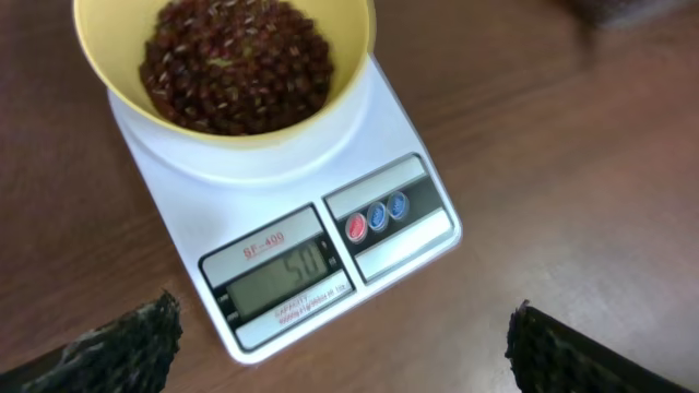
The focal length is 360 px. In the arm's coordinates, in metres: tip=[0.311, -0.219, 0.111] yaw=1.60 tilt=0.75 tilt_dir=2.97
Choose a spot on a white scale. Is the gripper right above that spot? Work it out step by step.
White scale: pixel (165, 186)
Spot straight below the gripper: (313, 309)
Offset right in the image ≈ -0.081 m
Offset up in the image ≈ 0.061 m
Image right, in the arm's axes = (cos(yaw), sin(yaw)) = (cos(1.60), sin(1.60)) = (-0.029, 1.000)
Image up, in the arm's axes = (-sin(yaw), cos(yaw)) = (-1.000, -0.029)
Move = offset right * image right + offset up * image up = -0.081 * (-0.029, 1.000) + 0.061 * (-1.000, -0.029) = (-0.059, -0.083) m
New position = tip + move = (0.311, -0.219) + (-0.059, -0.083) = (0.252, -0.302) m
Distance to move = sqrt((-0.059)^2 + (-0.083)^2) = 0.102 m
Lined up (within 0.02 m)? 0.102 >= 0.02, so no
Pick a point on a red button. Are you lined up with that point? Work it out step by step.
Red button: pixel (357, 228)
Spot straight below the gripper: (313, 309)
Offset right in the image ≈ 0.023 m
Offset up in the image ≈ 0.044 m
Image right, in the arm's axes = (cos(yaw), sin(yaw)) = (cos(1.60), sin(1.60)) = (-0.029, 1.000)
Image up, in the arm's axes = (-sin(yaw), cos(yaw)) = (-1.000, -0.029)
Move = offset right * image right + offset up * image up = 0.023 * (-0.029, 1.000) + 0.044 * (-1.000, -0.029) = (-0.045, 0.022) m
New position = tip + move = (0.311, -0.219) + (-0.045, 0.022) = (0.266, -0.197) m
Distance to move = sqrt((-0.045)^2 + 0.022^2) = 0.050 m
Lined up (within 0.02 m)? 0.050 >= 0.02, so no
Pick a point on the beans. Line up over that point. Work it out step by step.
Beans: pixel (235, 59)
Spot straight below the gripper: (313, 309)
Offset right in the image ≈ -0.048 m
Offset up in the image ≈ 0.124 m
Image right, in the arm's axes = (cos(yaw), sin(yaw)) = (cos(1.60), sin(1.60)) = (-0.029, 1.000)
Image up, in the arm's axes = (-sin(yaw), cos(yaw)) = (-1.000, -0.029)
Move = offset right * image right + offset up * image up = -0.048 * (-0.029, 1.000) + 0.124 * (-1.000, -0.029) = (-0.123, -0.052) m
New position = tip + move = (0.311, -0.219) + (-0.123, -0.052) = (0.188, -0.271) m
Distance to move = sqrt((-0.123)^2 + (-0.052)^2) = 0.134 m
Already lined up (within 0.02 m)? 0.134 >= 0.02, so no
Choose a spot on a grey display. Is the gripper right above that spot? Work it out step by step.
Grey display: pixel (286, 274)
Spot straight below the gripper: (313, 309)
Offset right in the image ≈ -0.016 m
Offset up in the image ≈ 0.017 m
Image right, in the arm's axes = (cos(yaw), sin(yaw)) = (cos(1.60), sin(1.60)) = (-0.029, 1.000)
Image up, in the arm's axes = (-sin(yaw), cos(yaw)) = (-1.000, -0.029)
Move = offset right * image right + offset up * image up = -0.016 * (-0.029, 1.000) + 0.017 * (-1.000, -0.029) = (-0.017, -0.016) m
New position = tip + move = (0.311, -0.219) + (-0.017, -0.016) = (0.294, -0.235) m
Distance to move = sqrt((-0.017)^2 + (-0.016)^2) = 0.023 m
Lined up (within 0.02 m)? 0.023 >= 0.02, so no
